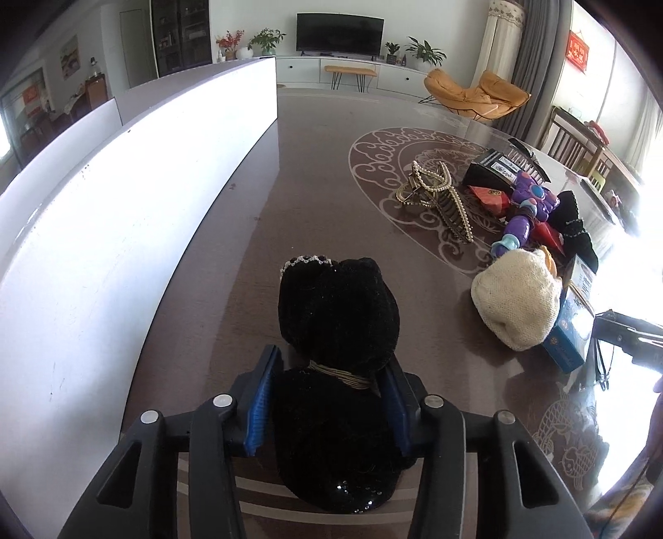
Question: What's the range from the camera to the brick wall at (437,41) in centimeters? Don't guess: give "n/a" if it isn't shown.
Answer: n/a

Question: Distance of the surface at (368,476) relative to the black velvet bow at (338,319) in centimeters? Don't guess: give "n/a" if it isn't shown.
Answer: 5.8 centimeters.

